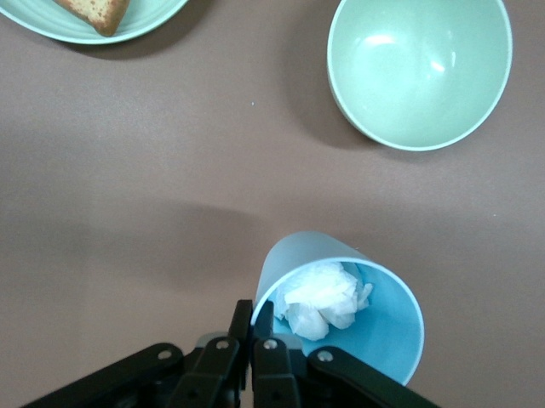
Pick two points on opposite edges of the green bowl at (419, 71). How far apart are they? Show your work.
True span: about 13.2 cm
Edges: (328, 75), (508, 75)
Span in pixels = 508 - 328 = 180 px
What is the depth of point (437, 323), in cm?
31.8
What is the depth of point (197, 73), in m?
0.275
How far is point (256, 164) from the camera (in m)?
0.288
